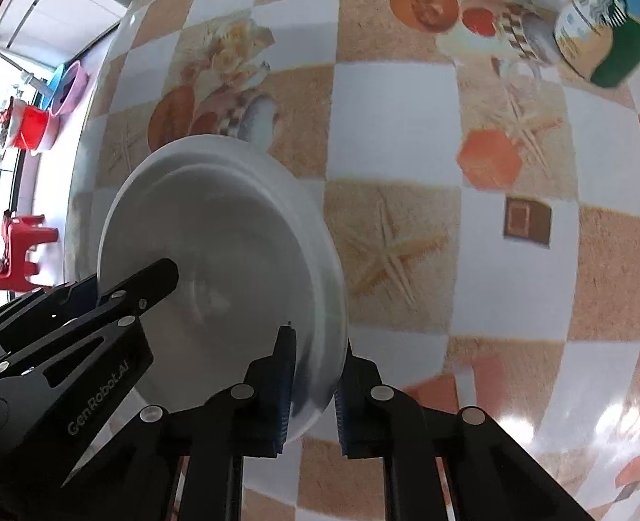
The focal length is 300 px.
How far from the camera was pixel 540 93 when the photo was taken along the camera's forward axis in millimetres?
115

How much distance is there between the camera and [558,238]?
0.119m

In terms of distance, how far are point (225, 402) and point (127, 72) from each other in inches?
12.16

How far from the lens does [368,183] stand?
0.149 meters

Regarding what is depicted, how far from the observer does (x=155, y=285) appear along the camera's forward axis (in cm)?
13.2

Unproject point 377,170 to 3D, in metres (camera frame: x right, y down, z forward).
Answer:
(0.030, -0.047, 0.147)

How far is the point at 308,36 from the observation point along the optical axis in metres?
0.155

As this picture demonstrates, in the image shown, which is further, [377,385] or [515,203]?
[515,203]

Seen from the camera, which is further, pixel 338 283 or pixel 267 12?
pixel 267 12

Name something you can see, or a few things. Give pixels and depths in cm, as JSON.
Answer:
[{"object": "checkered seashell-print tablecloth", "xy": [406, 123], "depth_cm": 14.2}]

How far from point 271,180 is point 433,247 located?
3.44 inches

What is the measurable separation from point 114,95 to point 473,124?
0.311 metres

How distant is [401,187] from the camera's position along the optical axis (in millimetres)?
144

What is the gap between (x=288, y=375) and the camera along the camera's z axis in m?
0.090

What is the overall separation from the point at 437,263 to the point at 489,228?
0.109 ft

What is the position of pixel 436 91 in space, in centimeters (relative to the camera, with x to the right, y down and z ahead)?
(6.5, -9.3, 13.6)

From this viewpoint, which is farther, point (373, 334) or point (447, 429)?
point (373, 334)

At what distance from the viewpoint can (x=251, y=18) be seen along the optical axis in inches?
6.52
